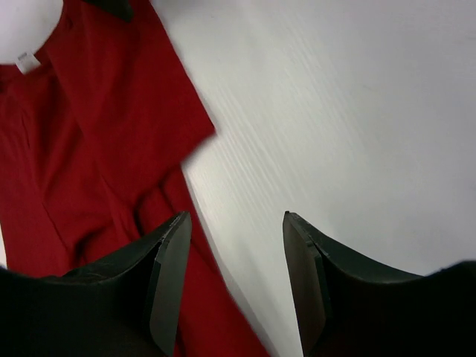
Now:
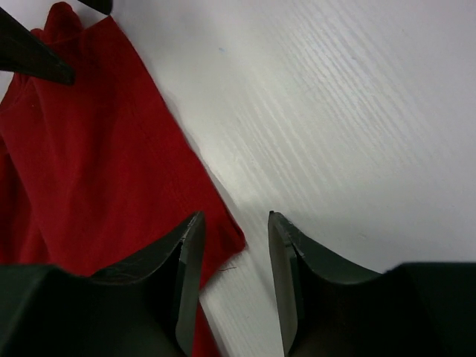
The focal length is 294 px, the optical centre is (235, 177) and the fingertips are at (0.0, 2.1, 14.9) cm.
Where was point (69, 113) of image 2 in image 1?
[109, 43]
